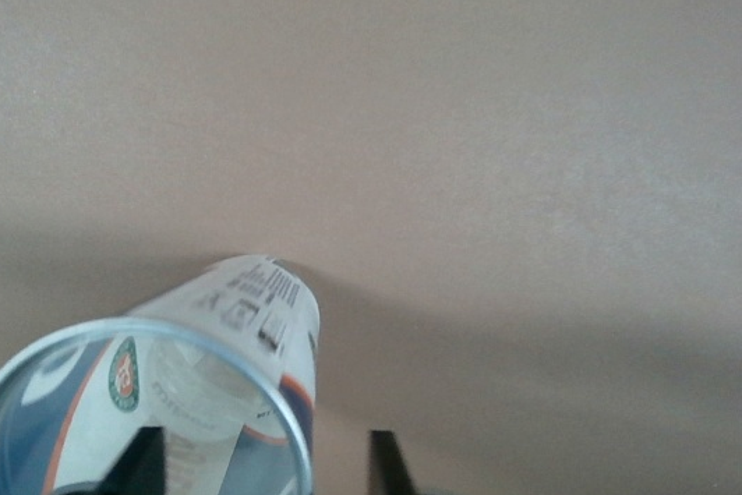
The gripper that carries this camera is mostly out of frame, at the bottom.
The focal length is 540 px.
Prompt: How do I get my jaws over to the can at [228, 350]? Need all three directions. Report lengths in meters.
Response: Left: 0.006 m, up: 0.047 m and back: 0.036 m.

